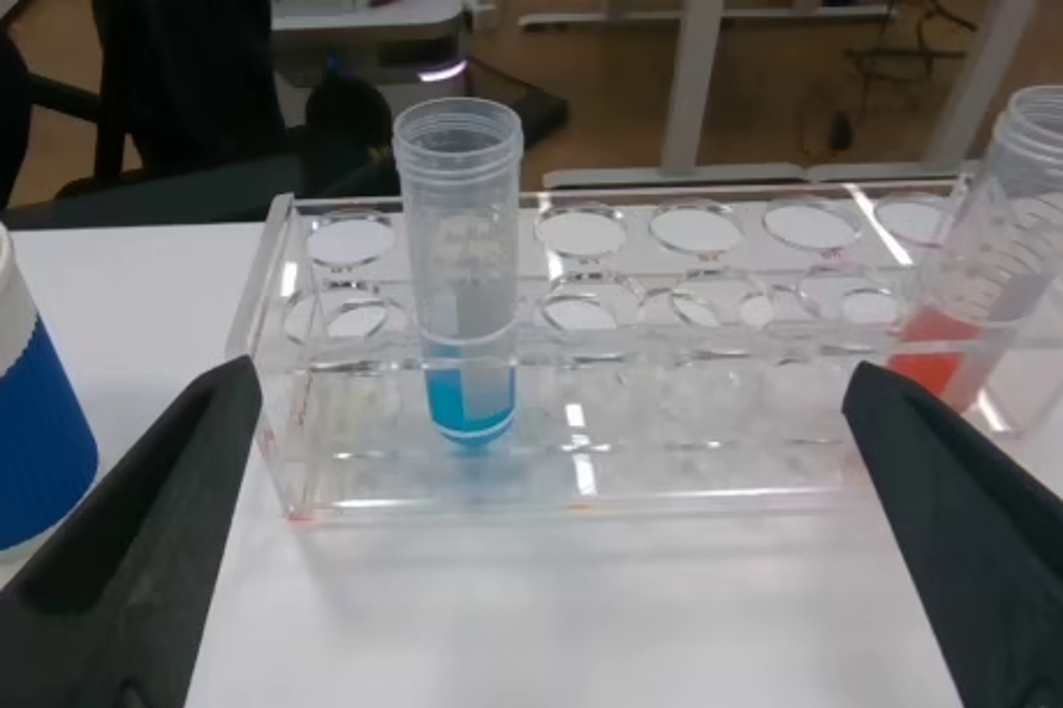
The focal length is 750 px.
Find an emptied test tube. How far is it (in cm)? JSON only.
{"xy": [457, 135], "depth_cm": 18.2}
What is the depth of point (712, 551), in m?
0.235
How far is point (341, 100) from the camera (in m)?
1.730
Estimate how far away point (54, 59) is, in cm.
229.7
